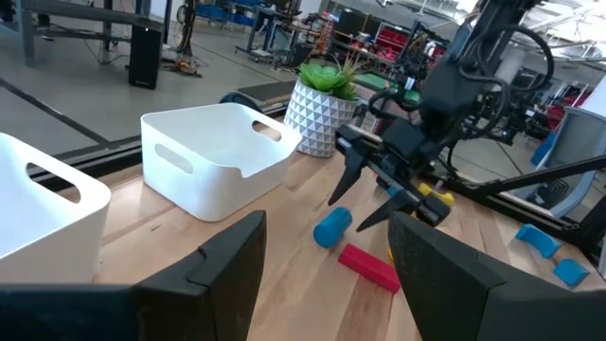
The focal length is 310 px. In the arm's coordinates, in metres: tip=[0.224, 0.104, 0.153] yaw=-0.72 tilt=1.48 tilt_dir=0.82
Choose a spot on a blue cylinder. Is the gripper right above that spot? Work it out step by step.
Blue cylinder: pixel (329, 231)
Where the gripper would land: below the picture
Gap right in the picture ~ 0.067 m
Gap up in the picture ~ 0.218 m
Picture right, in the arm's axes = (cos(yaw), sin(yaw)) = (cos(-0.72), sin(-0.72)) = (0.752, -0.659)
Picture up, in the arm's axes = (-sin(yaw), cos(yaw)) = (0.659, 0.752)
Move = gap right * picture right + gap up * picture up = 0.067 * (0.752, -0.659) + 0.218 * (0.659, 0.752) = (0.194, 0.120) m
New position = tip + move = (0.224, 0.104) + (0.194, 0.120) = (0.418, 0.224) m
Length of the move = sqrt(0.194**2 + 0.120**2) = 0.228 m
Lined up (within 0.02 m)? 0.228 >= 0.02, so no
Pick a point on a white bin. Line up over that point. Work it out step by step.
White bin: pixel (187, 157)
Where the gripper would land: below the picture
Gap right in the picture ~ -0.111 m
Gap up in the picture ~ 0.213 m
Picture right, in the arm's axes = (cos(yaw), sin(yaw)) = (cos(-0.72), sin(-0.72)) = (0.752, -0.659)
Picture up, in the arm's axes = (-sin(yaw), cos(yaw)) = (0.659, 0.752)
Move = gap right * picture right + gap up * picture up = -0.111 * (0.752, -0.659) + 0.213 * (0.659, 0.752) = (0.057, 0.233) m
New position = tip + move = (0.224, 0.104) + (0.057, 0.233) = (0.281, 0.337) m
Length of the move = sqrt(0.057**2 + 0.233**2) = 0.240 m
Lined up before moving (within 0.02 m)? 0.240 >= 0.02, so no
